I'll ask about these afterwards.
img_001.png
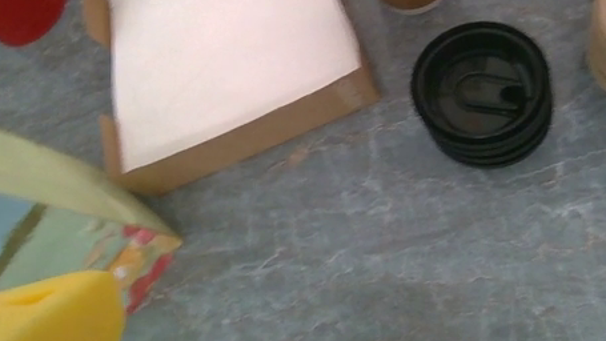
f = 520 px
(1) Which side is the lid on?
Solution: right
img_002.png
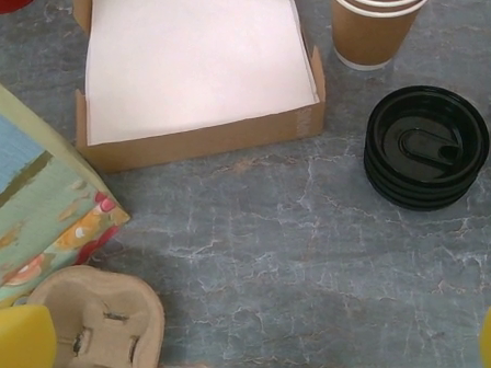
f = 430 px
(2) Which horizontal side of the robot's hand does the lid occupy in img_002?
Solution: right
